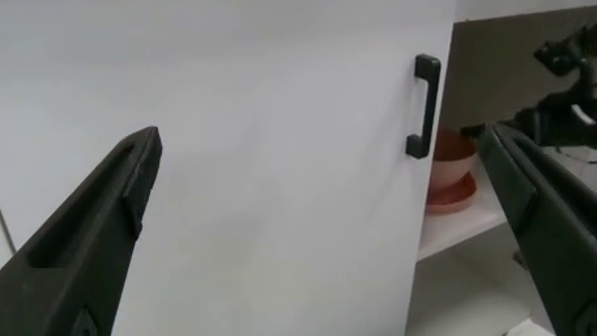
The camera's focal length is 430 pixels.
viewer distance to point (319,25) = 32.2 centimeters
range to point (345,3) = 32.6 centimeters
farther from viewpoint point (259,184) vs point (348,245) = point (348,245)
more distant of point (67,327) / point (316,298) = point (316,298)
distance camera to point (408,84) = 39.4 centimeters
